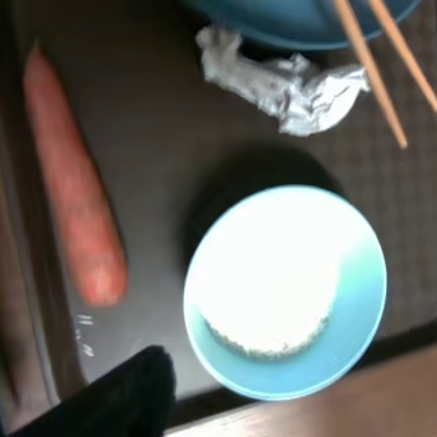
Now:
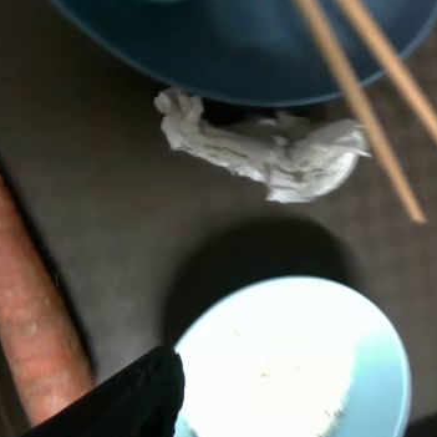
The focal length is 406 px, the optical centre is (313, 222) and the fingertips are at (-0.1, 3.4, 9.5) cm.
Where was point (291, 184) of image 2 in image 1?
[304, 115]
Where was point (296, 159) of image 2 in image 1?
[309, 94]
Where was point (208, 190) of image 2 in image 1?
[229, 121]
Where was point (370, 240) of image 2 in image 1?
[357, 181]
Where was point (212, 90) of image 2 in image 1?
[249, 24]
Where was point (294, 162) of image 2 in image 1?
[307, 97]
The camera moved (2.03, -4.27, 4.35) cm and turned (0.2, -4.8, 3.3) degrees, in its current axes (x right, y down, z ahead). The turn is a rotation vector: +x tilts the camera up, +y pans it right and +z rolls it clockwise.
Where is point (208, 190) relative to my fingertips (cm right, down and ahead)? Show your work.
In image 1: (229, 121)
Lens distortion: small
With the camera's turn undone = (229, 121) rotated by (-0.2, 4.8, -3.3) degrees = (258, 128)
Shift in y = 128 − 190 = -62 px
Pixels from centre = 128 − 222 = -94 px
Depth = (focal length × move down − pixels from centre × move ahead) ÷ shift = (406 × (-4.27) − (-94) × 4.35) ÷ (-62) = (-1733.62 − (-408.9)) ÷ (-62) = -1324.72 ÷ (-62) = 21.4 cm
Right of the camera = (x − centre x) × depth ÷ focal length = (208 − 313) × 21.4 ÷ 406 = -5.5 cm
Down from the camera = (y − centre y) × depth ÷ focal length = (190 − 222) × 21.4 ÷ 406 = -1.7 cm
Offset = (right, down, depth) − fingertips = (-5.5, -1.7, 21.4) − (-0.1, 3.4, 9.5) = (-5.4, -5.1, 11.9) cm
If I closed now, would that point be between the fingertips? no
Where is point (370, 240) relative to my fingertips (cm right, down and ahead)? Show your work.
In image 1: (357, 181)
Lens distortion: small
With the camera's turn undone = (357, 181) rotated by (-0.2, 4.8, -3.3) degrees = (389, 178)
Shift in y = 178 − 240 = -62 px
Pixels from centre = 178 − 222 = -44 px
Depth = (focal length × move down − pixels from centre × move ahead) ÷ shift = (406 × (-4.27) − (-44) × 4.35) ÷ (-62) = (-1733.62 − (-191.4)) ÷ (-62) = -1542.22 ÷ (-62) = 24.9 cm
Right of the camera = (x − centre x) × depth ÷ focal length = (370 − 313) × 24.9 ÷ 406 = 3.5 cm
Down from the camera = (y − centre y) × depth ÷ focal length = (240 − 222) × 24.9 ÷ 406 = 1.1 cm
Offset = (right, down, depth) − fingertips = (3.5, 1.1, 24.9) − (-0.1, 3.4, 9.5) = (3.6, -2.3, 15.4) cm
If I closed now, would that point be between the fingertips? no
